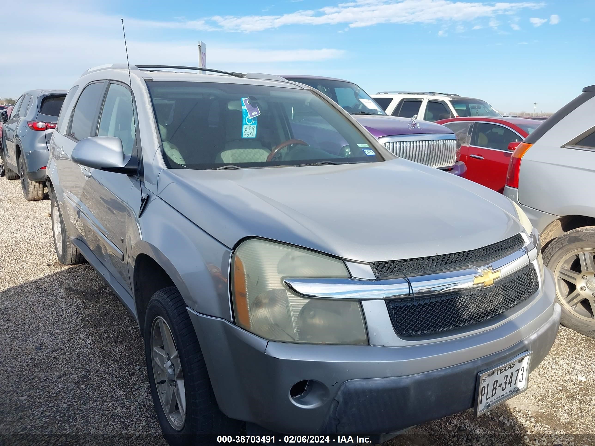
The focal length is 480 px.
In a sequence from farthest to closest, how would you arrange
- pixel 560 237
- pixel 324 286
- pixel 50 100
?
pixel 50 100, pixel 560 237, pixel 324 286

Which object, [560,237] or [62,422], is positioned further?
[560,237]

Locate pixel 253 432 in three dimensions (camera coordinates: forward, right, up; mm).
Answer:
(1816, -165, -787)

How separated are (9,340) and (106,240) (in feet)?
3.73

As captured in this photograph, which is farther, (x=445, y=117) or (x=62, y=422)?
(x=445, y=117)

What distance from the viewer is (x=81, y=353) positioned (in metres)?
3.20

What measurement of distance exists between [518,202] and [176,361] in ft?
9.38

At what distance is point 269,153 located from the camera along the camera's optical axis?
113 inches

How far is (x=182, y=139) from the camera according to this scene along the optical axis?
2.62 metres

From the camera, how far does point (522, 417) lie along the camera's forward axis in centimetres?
257

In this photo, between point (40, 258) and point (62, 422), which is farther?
point (40, 258)

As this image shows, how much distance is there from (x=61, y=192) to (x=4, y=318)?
1114 millimetres

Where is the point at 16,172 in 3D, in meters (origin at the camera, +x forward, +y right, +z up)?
(8.79, -5.11, 0.91)

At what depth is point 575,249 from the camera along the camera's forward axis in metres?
3.40

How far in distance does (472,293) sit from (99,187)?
7.64ft

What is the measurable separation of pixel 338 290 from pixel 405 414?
1.60 ft

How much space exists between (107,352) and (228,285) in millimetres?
1879

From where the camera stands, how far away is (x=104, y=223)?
303 centimetres

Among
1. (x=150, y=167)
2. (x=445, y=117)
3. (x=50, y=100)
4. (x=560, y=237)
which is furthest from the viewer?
(x=445, y=117)

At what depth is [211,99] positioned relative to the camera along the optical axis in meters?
2.95

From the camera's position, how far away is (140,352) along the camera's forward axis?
3195mm

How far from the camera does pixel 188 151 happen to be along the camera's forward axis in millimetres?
2584

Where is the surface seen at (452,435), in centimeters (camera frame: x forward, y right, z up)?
(242, 77, -107)
